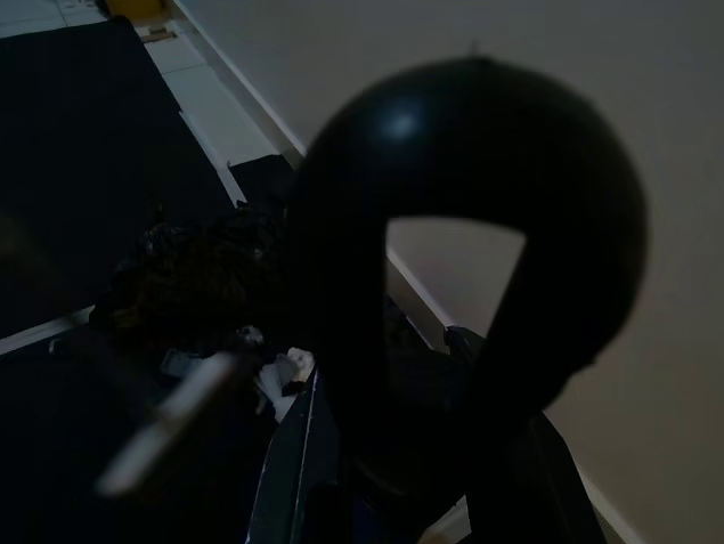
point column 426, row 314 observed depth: 769 mm
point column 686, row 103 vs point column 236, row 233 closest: Point column 686, row 103
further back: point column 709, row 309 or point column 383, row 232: Point column 709, row 309
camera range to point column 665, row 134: 338 mm
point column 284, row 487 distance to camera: 68 mm
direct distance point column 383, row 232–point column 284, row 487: 43 mm
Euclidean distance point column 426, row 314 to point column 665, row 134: 479 mm
